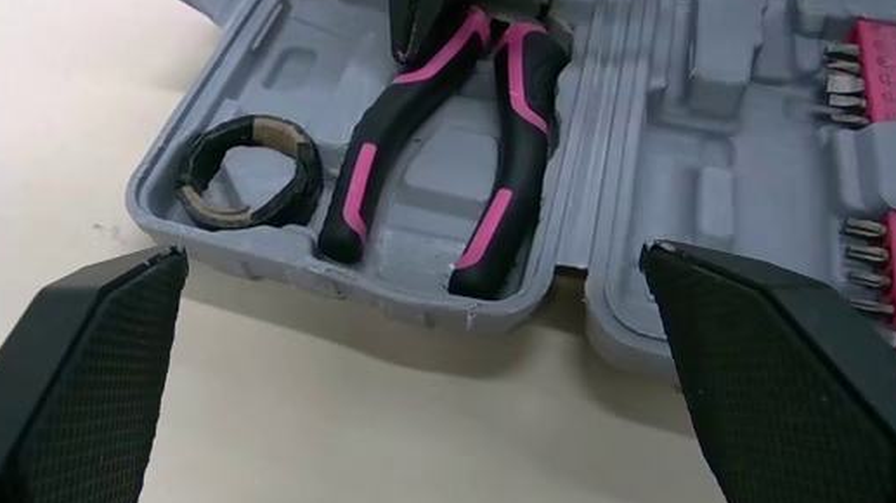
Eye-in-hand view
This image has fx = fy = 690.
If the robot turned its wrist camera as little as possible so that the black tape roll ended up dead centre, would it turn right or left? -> Left
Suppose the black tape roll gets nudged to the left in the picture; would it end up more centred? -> No
